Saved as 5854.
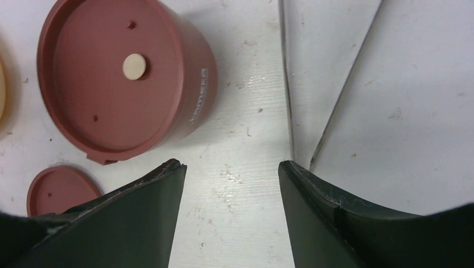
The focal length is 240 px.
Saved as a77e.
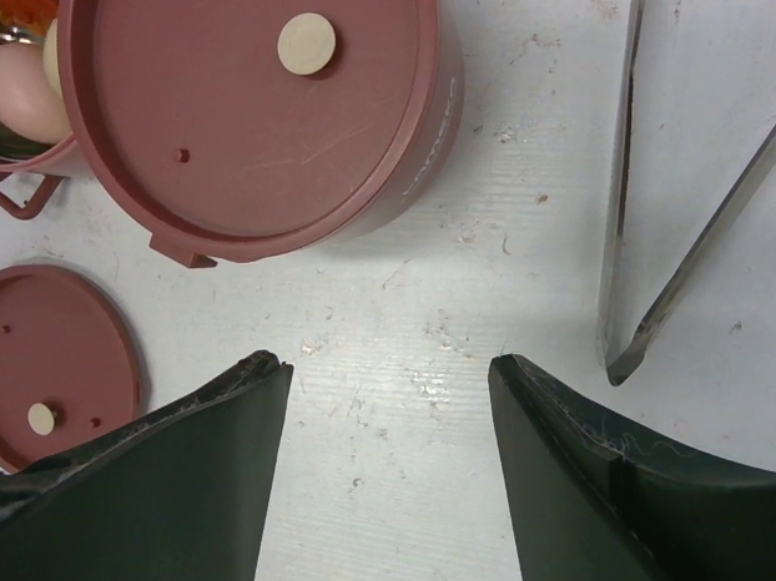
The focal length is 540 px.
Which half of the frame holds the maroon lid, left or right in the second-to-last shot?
left

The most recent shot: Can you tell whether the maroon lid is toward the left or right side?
left

